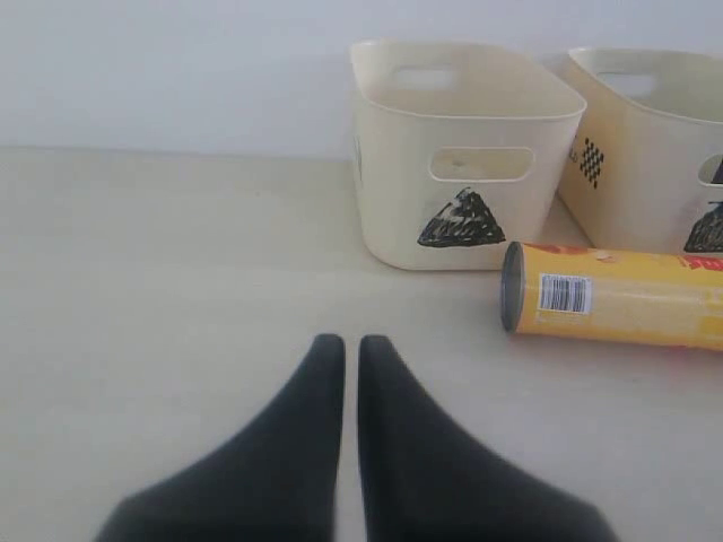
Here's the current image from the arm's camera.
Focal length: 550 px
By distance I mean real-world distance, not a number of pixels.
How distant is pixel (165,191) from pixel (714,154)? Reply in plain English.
The segment joining pixel (714,154) and pixel (165,191) has a length of 0.515 meters.
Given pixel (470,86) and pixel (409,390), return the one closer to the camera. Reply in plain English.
Between pixel (470,86) and pixel (409,390), the one more in the foreground is pixel (409,390).
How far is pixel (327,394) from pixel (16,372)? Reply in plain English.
Pixel (327,394) and pixel (16,372) sit about 0.364 meters from each other.
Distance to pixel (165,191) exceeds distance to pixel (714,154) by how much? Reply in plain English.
Along the optical axis, pixel (165,191) is offset behind pixel (714,154) by 0.167 meters.
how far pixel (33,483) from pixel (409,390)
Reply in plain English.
The straight-line distance between pixel (33,483) and pixel (409,390) is 0.300 meters.
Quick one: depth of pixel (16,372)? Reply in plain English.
The range from the camera to pixel (16,372) is 0.371 meters.
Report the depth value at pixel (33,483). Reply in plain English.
The distance between the camera and pixel (33,483) comes out to 0.303 meters.
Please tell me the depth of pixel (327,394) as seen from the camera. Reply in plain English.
The distance between the lens and pixel (327,394) is 0.088 meters.
